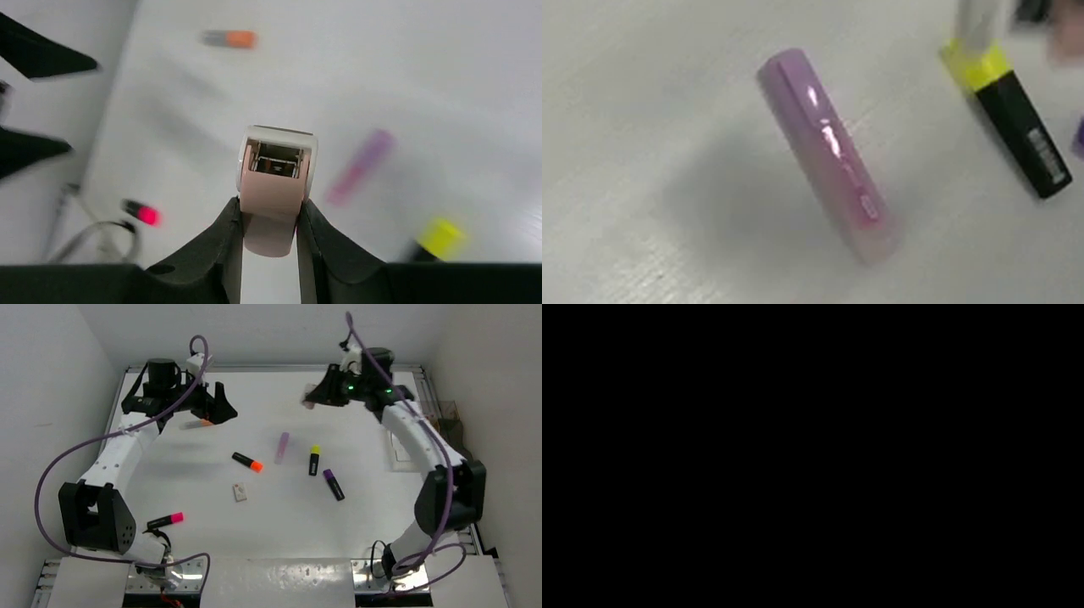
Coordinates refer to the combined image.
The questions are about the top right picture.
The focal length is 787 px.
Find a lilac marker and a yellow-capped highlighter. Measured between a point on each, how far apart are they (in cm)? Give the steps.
Lilac marker: at (827, 153), depth ≈ 39.8 cm
Yellow-capped highlighter: at (1006, 120), depth ≈ 43.7 cm
Difference in the image plane ≈ 10.3 cm
Depth difference = 43.7 - 39.8 = 3.9 cm
Distance = sqrt(difference in the image plane^2 + depth difference^2) = sqrt(10.3^2 + 3.9^2) = 11.0 cm
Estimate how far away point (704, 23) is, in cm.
39.7
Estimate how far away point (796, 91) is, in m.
0.399
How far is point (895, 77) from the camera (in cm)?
43.0
